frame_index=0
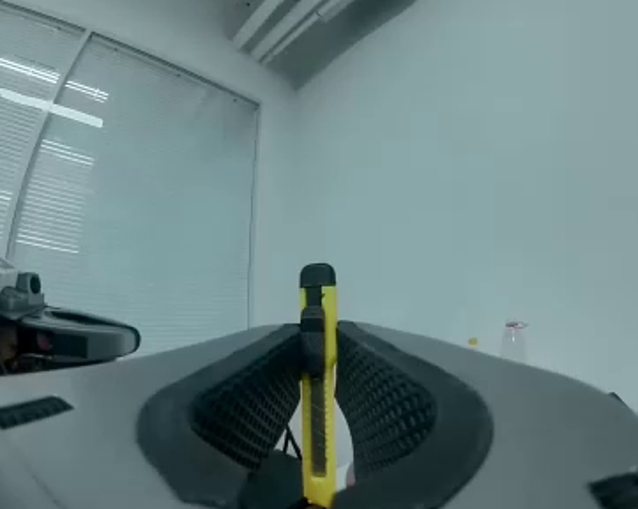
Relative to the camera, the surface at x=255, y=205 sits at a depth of 1.46 m.
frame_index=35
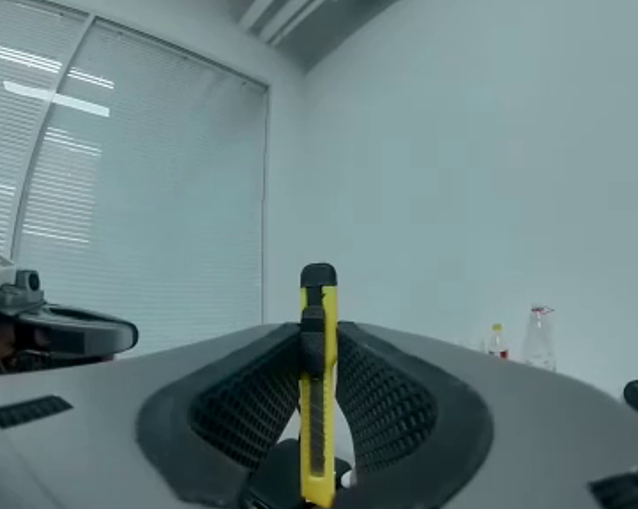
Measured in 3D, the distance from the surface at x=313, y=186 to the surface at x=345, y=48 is 0.91 m.
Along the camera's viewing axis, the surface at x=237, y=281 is 1.30 m out.
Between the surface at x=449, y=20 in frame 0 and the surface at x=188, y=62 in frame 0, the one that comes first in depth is the surface at x=449, y=20 in frame 0.
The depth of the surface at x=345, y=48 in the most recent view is 1.33 m.
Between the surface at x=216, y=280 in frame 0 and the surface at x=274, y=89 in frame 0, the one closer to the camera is the surface at x=216, y=280 in frame 0.
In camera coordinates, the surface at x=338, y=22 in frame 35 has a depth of 1.37 m.
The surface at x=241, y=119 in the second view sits 1.32 m from the camera.
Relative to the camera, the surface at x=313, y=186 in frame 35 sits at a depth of 1.52 m.
